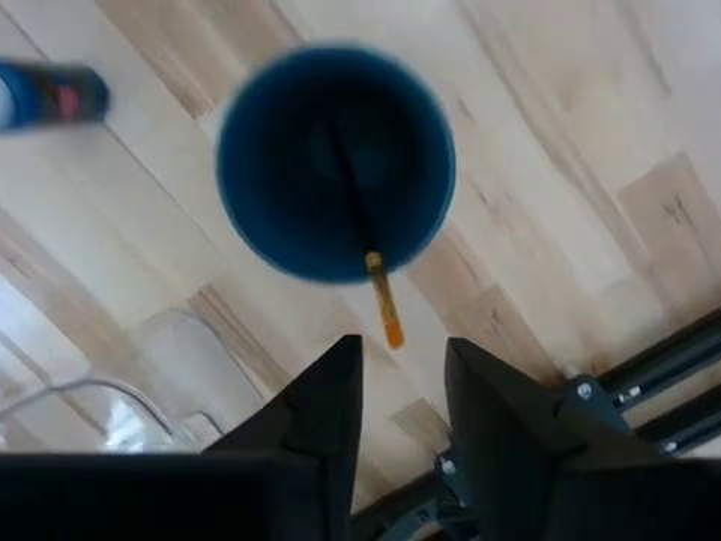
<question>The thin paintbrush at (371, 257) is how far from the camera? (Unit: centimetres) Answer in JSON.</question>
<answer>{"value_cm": 18.3}</answer>
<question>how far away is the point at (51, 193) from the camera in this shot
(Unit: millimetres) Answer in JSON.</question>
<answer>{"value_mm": 308}</answer>
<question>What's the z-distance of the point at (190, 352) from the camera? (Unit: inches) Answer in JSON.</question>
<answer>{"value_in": 13.6}</answer>
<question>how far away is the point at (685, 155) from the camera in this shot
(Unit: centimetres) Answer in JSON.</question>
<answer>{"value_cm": 28.6}</answer>
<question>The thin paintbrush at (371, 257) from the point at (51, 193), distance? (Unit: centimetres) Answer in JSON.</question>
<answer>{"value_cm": 24.0}</answer>
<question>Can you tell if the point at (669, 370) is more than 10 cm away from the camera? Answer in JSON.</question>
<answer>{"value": true}</answer>
